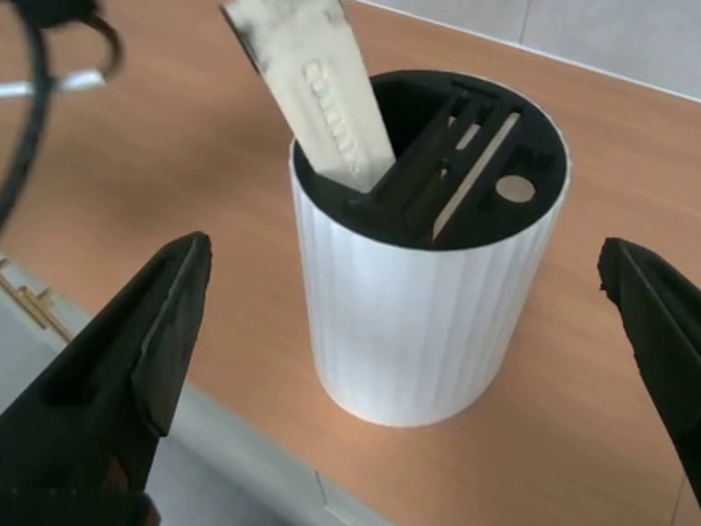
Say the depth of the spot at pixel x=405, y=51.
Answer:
Approx. 729 mm.
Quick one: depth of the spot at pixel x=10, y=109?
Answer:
Approx. 713 mm.
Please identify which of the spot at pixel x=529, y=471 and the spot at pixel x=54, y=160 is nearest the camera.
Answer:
The spot at pixel x=529, y=471.
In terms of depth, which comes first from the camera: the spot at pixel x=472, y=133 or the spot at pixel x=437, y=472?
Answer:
The spot at pixel x=472, y=133.
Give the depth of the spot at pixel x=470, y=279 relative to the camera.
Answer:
Approx. 249 mm.
